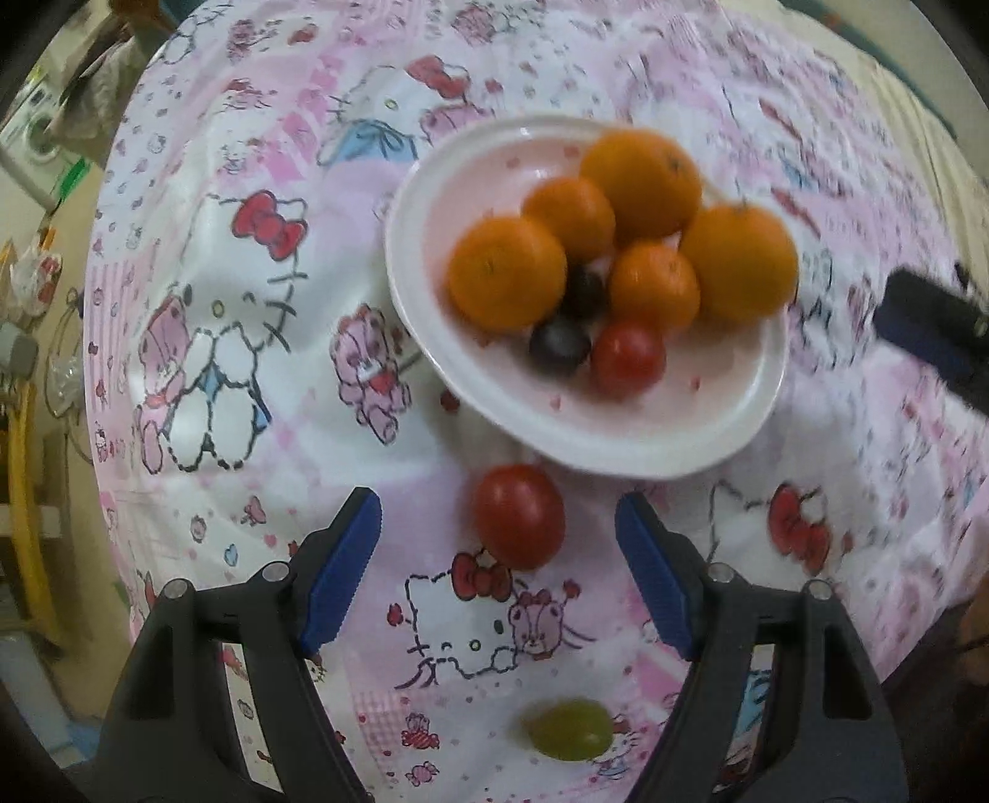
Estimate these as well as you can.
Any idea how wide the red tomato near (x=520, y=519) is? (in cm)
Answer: 3.1
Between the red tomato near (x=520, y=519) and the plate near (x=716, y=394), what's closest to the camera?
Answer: red tomato
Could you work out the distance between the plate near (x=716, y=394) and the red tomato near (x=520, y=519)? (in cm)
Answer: 10.6
